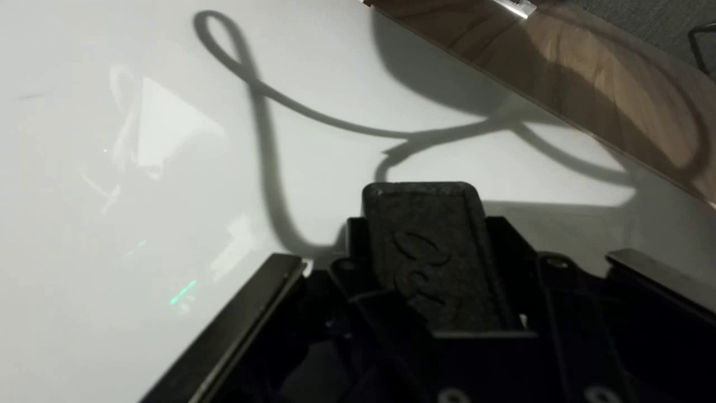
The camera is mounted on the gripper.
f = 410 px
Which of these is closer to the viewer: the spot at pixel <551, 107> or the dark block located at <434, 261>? That would be the dark block located at <434, 261>.
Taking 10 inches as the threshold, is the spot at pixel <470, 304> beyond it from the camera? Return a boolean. false
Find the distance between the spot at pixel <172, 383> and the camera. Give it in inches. 3 inches.
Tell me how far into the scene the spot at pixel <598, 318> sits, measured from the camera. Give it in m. The camera is 0.09 metres from the spot at pixel <598, 318>.
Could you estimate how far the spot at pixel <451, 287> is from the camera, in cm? It's about 14 centimetres away.
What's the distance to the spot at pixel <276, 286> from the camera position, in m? Somewhere near 0.11 metres.
